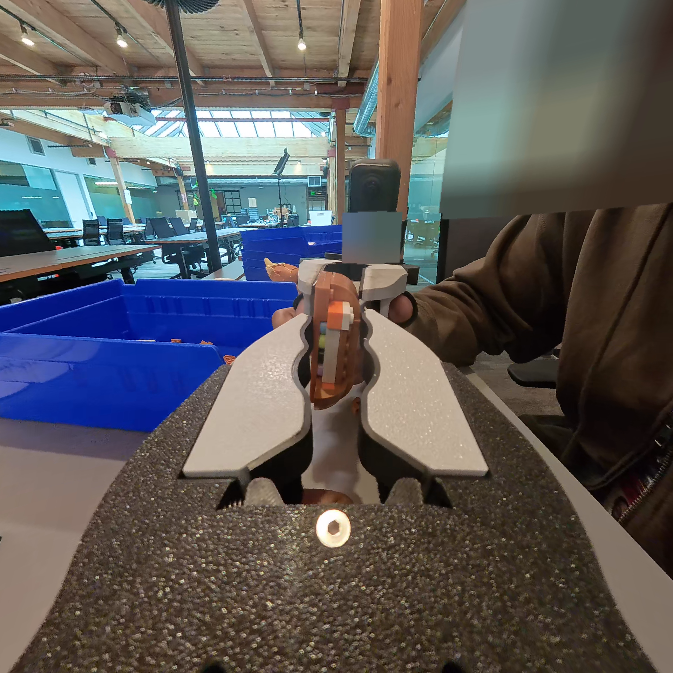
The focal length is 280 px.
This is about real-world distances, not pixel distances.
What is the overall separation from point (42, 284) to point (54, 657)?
100.42 inches

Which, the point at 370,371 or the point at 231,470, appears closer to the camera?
the point at 231,470

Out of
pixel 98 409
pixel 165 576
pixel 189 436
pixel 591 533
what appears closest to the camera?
pixel 165 576

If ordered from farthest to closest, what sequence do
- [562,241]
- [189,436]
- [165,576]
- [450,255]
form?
[450,255], [562,241], [189,436], [165,576]

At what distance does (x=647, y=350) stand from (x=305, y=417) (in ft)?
0.955

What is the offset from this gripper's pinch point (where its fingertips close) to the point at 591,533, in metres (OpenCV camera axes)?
(0.164, 0.136, 0.037)

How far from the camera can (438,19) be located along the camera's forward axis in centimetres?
359.9

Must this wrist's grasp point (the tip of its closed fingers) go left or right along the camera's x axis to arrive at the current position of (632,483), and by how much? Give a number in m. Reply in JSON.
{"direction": "right", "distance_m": 0.255}

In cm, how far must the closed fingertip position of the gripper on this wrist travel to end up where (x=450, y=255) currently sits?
89.3

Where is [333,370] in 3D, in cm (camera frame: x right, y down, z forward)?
(-0.1, 1.5, 12.9)

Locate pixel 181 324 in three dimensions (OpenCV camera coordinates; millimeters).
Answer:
(-239, -19, 437)

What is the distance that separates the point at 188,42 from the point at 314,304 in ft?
20.533

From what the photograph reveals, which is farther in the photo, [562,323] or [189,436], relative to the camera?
[562,323]

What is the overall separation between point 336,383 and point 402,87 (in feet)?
6.210

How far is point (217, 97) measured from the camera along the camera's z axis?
4990 millimetres

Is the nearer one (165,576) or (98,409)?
(165,576)

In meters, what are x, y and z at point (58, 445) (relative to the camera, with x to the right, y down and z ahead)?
(-0.251, 0.098, 0.255)

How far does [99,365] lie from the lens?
0.230 m

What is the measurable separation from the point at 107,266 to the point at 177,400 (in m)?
2.778

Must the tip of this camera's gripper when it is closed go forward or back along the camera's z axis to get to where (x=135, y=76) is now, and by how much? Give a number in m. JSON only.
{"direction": "forward", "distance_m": 4.149}

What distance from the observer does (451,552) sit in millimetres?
47

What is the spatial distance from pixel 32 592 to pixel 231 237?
524.9cm

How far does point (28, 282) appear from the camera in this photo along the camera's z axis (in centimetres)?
164.6

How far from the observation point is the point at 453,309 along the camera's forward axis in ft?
1.191

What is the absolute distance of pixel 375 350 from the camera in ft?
0.328

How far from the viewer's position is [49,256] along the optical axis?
2077 millimetres

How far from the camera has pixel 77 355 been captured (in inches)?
8.96
